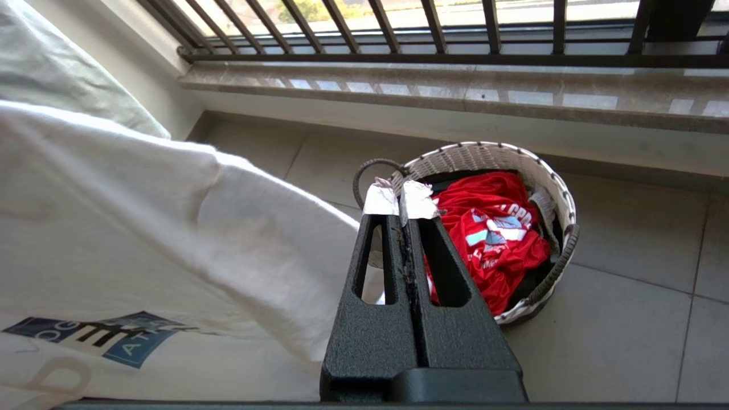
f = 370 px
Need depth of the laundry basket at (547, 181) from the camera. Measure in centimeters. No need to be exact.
Looks like 64 centimeters.
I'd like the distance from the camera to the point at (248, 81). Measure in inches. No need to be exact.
49 inches or so.
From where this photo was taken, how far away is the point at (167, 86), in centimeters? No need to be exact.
145 centimeters or so.
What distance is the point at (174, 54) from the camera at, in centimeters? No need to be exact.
Approximately 138 centimeters.
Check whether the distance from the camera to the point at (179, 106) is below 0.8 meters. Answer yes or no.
No.
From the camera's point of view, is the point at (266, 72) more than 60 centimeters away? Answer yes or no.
Yes.
